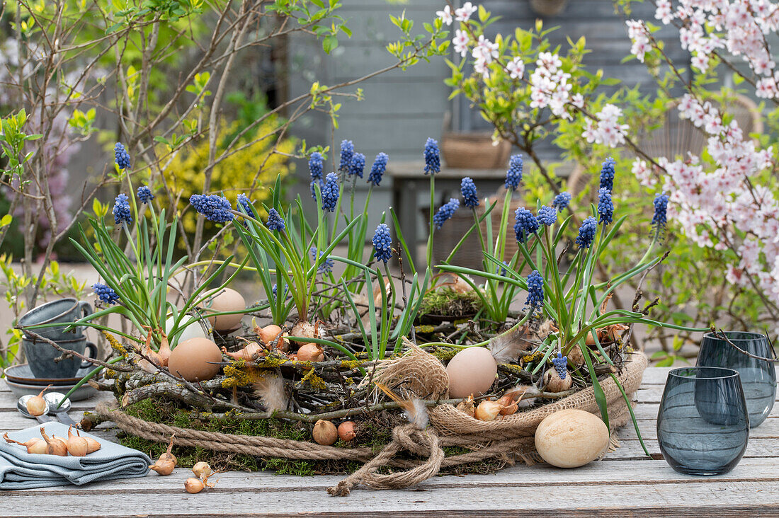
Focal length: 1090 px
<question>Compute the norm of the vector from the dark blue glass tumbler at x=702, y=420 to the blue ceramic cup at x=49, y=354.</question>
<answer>74.6 centimeters</answer>
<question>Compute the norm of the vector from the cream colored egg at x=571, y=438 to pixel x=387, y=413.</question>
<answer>17.7 centimeters</answer>
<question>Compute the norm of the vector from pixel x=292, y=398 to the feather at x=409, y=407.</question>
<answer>11.8 centimeters</answer>
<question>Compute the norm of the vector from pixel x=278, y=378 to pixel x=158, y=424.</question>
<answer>13.0 centimeters</answer>
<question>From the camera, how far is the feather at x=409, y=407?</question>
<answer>103.9 centimeters</answer>
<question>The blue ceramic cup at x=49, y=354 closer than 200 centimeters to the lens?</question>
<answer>yes</answer>
